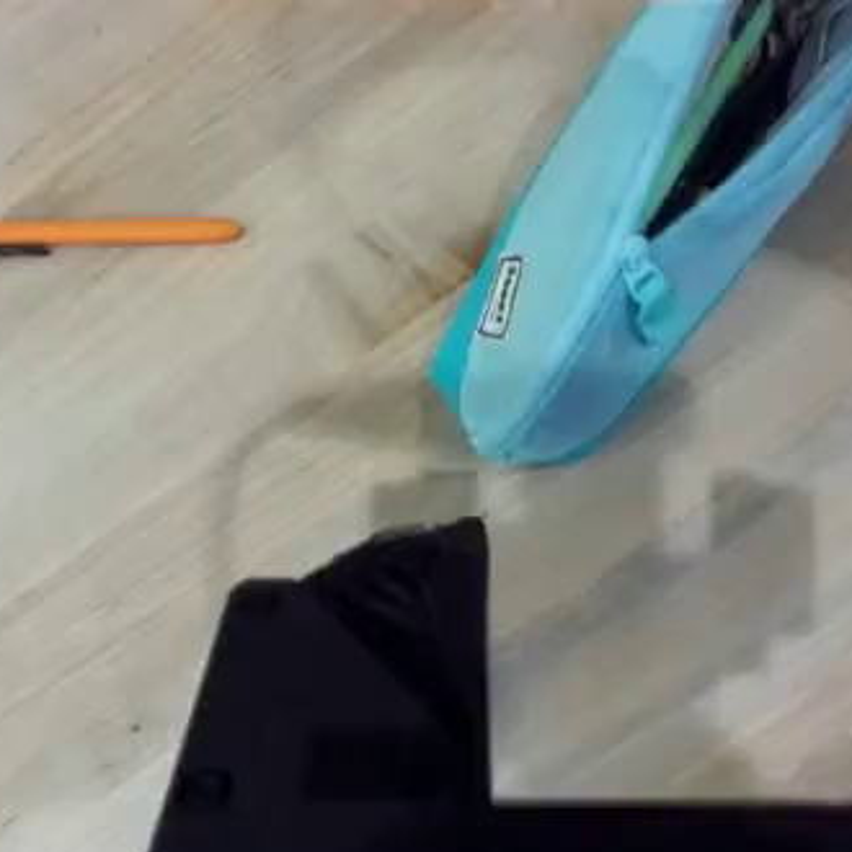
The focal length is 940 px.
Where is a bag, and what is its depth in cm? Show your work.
Pixel: (597, 285)
Endpoints: (560, 134), (745, 262)
Size in pixels = √((745 - 560)² + (262 - 134)²) = 225 px
True size ≈ 8.4 cm
Depth = focal length × true size / size in pixels = 940 × 8.4 / 225 = 35.1 cm
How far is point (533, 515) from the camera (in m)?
0.409
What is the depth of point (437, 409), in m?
0.407
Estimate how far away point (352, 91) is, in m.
0.405
